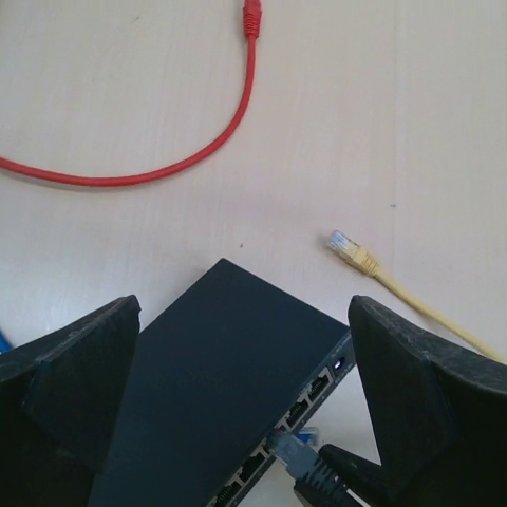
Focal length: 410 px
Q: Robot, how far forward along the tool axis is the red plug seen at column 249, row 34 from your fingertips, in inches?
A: About 9.9in.
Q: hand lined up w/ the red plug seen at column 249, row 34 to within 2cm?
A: Yes.
